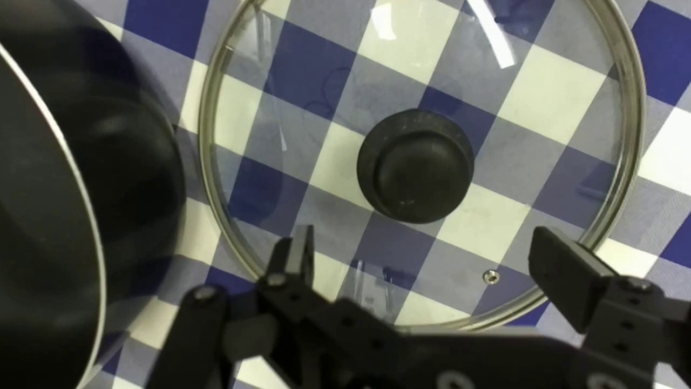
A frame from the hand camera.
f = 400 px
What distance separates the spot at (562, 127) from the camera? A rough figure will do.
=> Close to 0.22 metres.
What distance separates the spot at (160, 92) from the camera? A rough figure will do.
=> Close to 0.23 metres.
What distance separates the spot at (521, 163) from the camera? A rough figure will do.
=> Close to 0.23 metres.
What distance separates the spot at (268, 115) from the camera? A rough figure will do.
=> Close to 0.23 metres.
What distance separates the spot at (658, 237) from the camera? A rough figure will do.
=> Close to 0.24 metres.
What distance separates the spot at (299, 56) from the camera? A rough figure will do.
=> Close to 0.22 metres.
